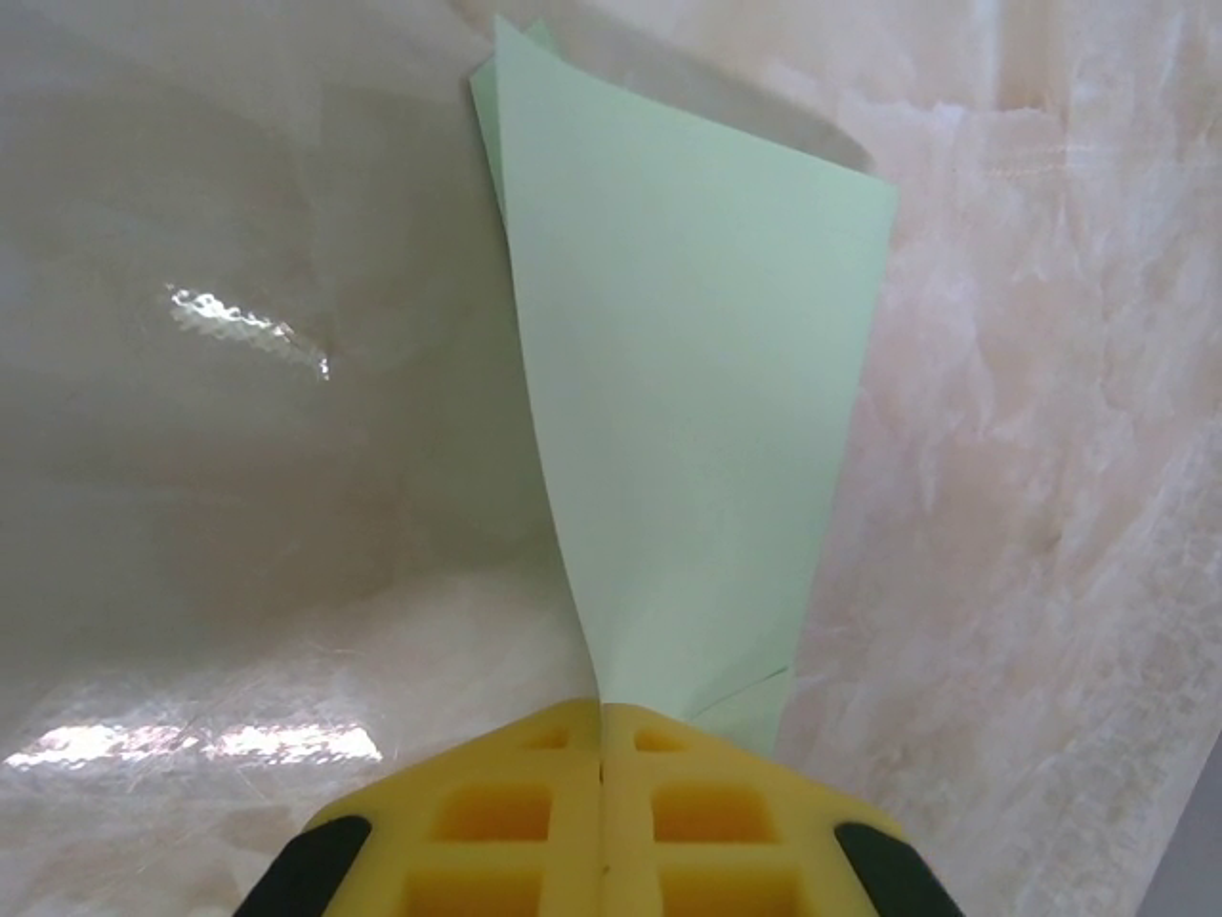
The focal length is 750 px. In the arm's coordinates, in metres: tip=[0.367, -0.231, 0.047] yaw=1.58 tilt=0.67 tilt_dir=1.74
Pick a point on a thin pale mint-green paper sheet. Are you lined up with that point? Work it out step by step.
Thin pale mint-green paper sheet: pixel (697, 258)
Going straight down, the gripper lands at: (481, 629)
Gap right in the picture: about 0.040 m
Gap up in the picture: about 0.054 m
Picture right, in the arm's axes = (cos(yaw), sin(yaw)) = (cos(1.58), sin(1.58)) = (-0.009, 1.000)
Picture up, in the arm's axes = (-sin(yaw), cos(yaw)) = (-1.000, -0.009)
Move = gap right * picture right + gap up * picture up = 0.040 * (-0.009, 1.000) + 0.054 * (-1.000, -0.009) = (-0.054, 0.040) m
New position = tip + move = (0.367, -0.231) + (-0.054, 0.040) = (0.313, -0.191) m
Length of the move = sqrt((-0.054)^2 + 0.040^2) = 0.067 m
Lined up (within 0.02 m)? 0.067 >= 0.02, so no
